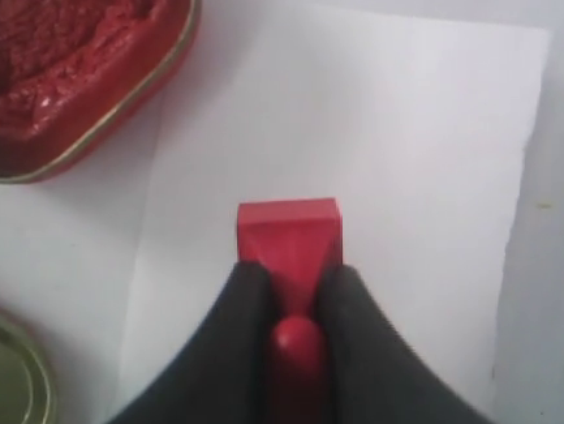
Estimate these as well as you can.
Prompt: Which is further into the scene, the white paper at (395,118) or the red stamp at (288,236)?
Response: white paper

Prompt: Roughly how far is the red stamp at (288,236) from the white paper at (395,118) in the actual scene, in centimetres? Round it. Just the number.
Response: 9

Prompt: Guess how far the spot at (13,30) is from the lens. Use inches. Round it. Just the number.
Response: 7

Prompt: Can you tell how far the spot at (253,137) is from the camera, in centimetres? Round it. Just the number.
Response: 19

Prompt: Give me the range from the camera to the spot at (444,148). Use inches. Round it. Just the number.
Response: 8

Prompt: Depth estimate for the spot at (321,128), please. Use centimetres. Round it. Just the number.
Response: 19

